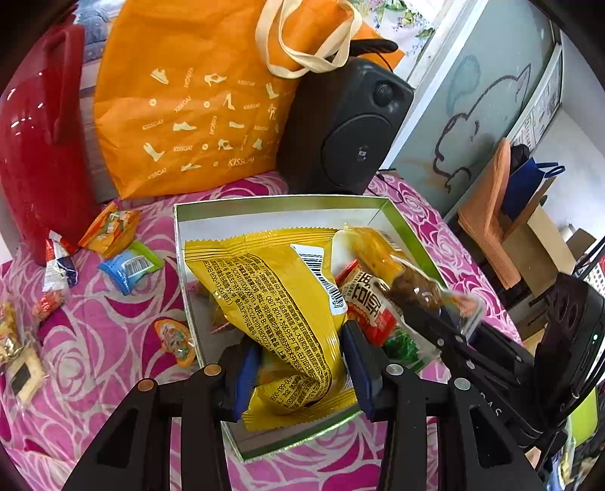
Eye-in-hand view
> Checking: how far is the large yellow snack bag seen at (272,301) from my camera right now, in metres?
It's 0.093 m away.
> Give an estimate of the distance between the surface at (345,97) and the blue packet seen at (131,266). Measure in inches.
I'd say 11.1 in.
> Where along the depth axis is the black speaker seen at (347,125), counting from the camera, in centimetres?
About 23.1 cm from the camera.
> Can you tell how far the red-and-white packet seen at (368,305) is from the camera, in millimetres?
About 227 mm from the camera.
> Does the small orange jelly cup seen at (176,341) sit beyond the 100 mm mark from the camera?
Yes
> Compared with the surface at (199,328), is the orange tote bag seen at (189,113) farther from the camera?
Yes
